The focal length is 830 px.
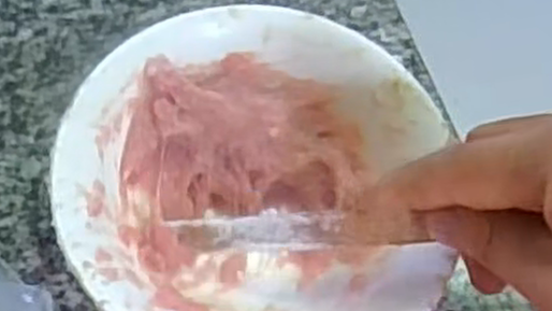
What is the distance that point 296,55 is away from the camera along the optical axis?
34.6 cm

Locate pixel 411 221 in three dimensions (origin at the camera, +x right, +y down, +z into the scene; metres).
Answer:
(0.045, 0.022, 0.289)

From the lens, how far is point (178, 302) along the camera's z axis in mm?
299

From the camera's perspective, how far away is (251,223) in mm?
310

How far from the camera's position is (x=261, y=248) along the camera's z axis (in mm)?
311

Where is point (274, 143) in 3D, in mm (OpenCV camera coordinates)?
(-1, -5, 330)

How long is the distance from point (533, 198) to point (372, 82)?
109 millimetres

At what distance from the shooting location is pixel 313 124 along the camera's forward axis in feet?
1.152

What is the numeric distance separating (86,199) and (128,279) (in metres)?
0.033

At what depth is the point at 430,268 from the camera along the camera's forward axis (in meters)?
0.302

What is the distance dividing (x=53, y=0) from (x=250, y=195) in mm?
147

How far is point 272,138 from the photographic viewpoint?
327mm

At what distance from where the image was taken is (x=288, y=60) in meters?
0.347

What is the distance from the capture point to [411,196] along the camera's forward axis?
27.6 centimetres

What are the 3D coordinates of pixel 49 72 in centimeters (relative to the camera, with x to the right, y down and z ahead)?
(-10.6, -3.9, 37.7)
